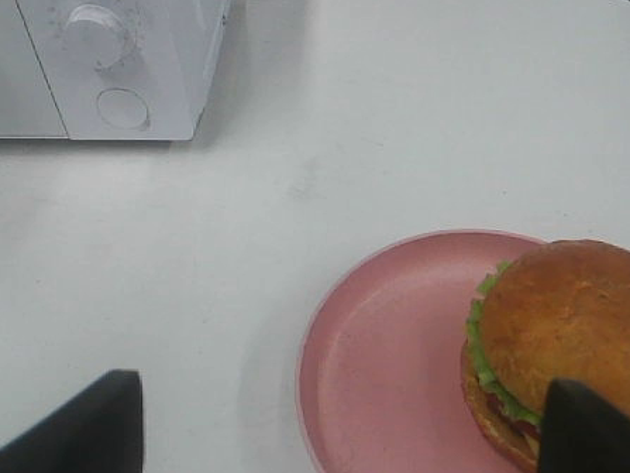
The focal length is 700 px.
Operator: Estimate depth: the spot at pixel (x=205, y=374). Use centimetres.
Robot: Roughly 41.1 cm.
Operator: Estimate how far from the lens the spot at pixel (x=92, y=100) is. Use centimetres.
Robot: Somewhere near 51.0 cm.
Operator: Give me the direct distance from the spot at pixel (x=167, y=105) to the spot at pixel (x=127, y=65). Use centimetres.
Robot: That's roughly 3.9 cm.
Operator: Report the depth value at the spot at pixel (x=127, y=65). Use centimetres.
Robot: It's roughly 48.6 cm from the lens.
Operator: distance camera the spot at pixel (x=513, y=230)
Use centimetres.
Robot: It's about 47.4 cm away.
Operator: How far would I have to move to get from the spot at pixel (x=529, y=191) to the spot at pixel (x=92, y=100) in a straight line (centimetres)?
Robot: Straight line: 31.7 cm.
